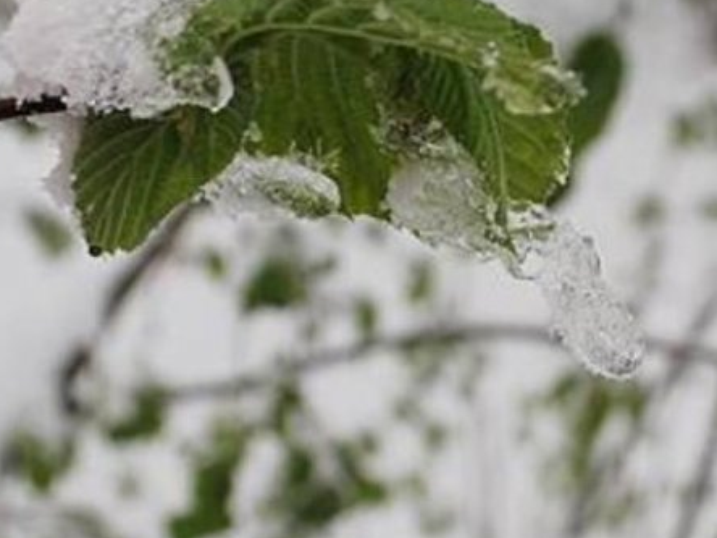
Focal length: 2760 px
(1) Please tell me the depth of the green leaf at <385, 23> as seen from the camera. Tell me briefly.
Solution: 28.4 centimeters.
